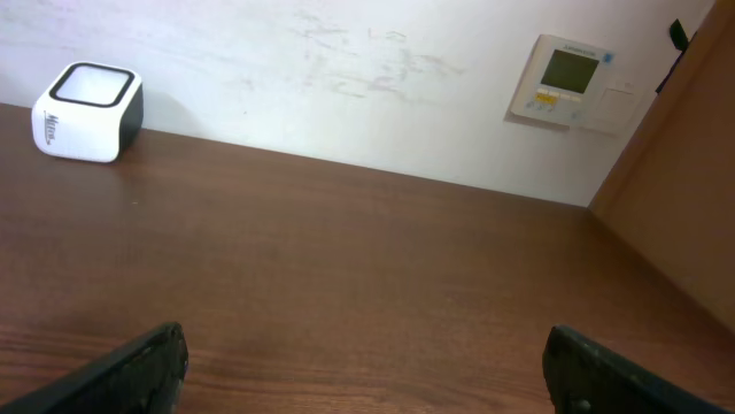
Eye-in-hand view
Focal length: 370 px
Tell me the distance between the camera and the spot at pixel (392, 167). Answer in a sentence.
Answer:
From the viewpoint of this photo, the spot at pixel (392, 167) is 0.655 m away.
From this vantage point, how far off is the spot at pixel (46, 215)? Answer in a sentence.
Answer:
The spot at pixel (46, 215) appears at a camera distance of 0.357 m.
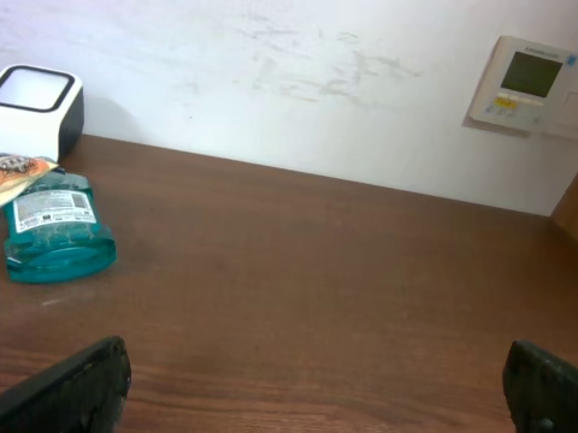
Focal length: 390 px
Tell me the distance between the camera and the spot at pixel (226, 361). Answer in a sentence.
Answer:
From the viewpoint of this photo, the spot at pixel (226, 361) is 0.295 m away.
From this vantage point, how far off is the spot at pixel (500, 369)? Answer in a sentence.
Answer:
The spot at pixel (500, 369) appears at a camera distance of 0.340 m.
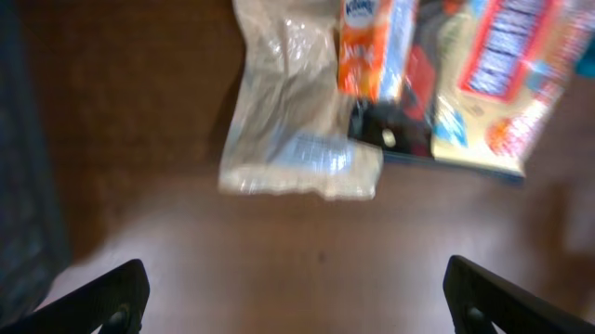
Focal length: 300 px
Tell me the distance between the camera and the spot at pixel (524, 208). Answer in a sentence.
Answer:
From the viewpoint of this photo, the spot at pixel (524, 208) is 0.301 m away.
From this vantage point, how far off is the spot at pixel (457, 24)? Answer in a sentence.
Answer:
The spot at pixel (457, 24) appears at a camera distance of 0.234 m.
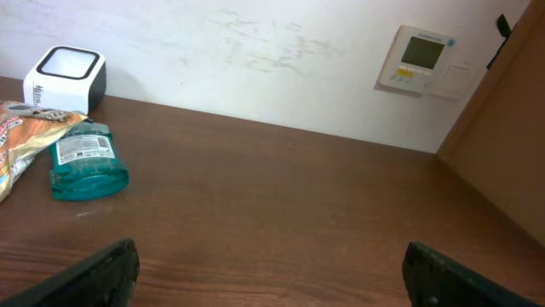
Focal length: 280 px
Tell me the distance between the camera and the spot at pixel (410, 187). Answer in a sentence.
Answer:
From the viewpoint of this photo, the spot at pixel (410, 187) is 0.537 m away.
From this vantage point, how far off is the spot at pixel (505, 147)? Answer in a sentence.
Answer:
The spot at pixel (505, 147) appears at a camera distance of 0.564 m.
